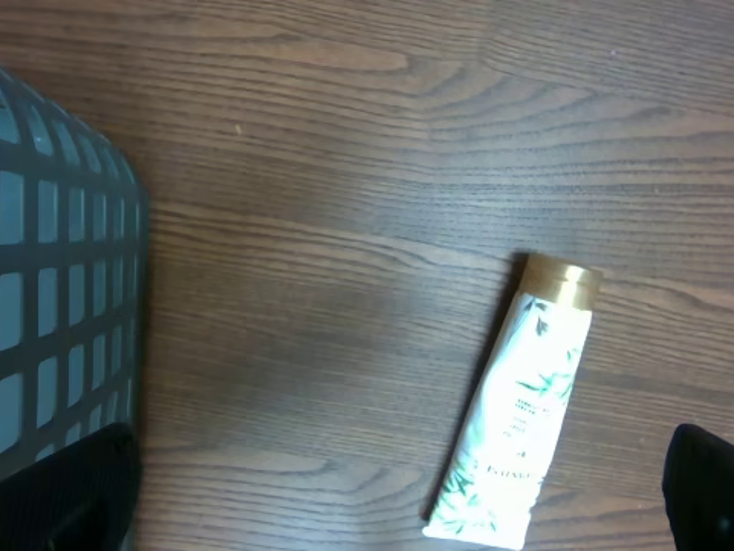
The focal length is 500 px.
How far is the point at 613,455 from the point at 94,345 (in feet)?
1.128

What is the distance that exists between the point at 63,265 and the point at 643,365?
35.8cm

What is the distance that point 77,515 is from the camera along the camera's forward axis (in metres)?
0.081

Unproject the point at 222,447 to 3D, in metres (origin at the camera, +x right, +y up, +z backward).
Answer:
(-0.100, -0.120, -0.351)

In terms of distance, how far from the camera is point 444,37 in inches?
12.96

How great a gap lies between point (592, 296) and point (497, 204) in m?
0.087

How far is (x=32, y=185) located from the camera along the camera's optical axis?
189 mm

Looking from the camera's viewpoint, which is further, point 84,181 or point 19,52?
point 19,52

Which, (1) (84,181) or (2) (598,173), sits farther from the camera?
(2) (598,173)

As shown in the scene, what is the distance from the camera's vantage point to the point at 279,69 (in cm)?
33.1

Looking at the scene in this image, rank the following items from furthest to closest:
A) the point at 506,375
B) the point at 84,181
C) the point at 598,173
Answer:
the point at 598,173
the point at 506,375
the point at 84,181

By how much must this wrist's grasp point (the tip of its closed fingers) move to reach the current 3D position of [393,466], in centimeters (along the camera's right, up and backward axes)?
(1.5, -10.1, -25.6)

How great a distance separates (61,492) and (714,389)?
1.336 feet

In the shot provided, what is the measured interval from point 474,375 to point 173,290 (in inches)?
8.46

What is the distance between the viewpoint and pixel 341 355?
345 mm

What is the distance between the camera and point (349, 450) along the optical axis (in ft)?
1.150

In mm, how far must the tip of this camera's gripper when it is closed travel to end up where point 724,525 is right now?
55

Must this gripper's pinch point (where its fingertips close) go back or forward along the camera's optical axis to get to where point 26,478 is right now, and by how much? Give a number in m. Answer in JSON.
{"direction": "back", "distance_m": 0.020}

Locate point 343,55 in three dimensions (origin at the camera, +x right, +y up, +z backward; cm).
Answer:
(-1.5, 14.6, -33.0)

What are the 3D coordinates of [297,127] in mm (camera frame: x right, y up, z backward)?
(-46, 98, -334)

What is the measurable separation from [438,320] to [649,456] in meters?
0.188

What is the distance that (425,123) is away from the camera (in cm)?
33.3

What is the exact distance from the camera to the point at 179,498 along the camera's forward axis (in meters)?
0.354

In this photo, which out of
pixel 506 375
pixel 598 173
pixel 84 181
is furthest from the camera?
pixel 598 173

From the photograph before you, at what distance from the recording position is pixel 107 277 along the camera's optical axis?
0.261 meters

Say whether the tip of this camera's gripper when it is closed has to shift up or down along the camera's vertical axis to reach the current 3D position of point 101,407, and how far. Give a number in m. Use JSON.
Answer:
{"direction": "down", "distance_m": 0.035}
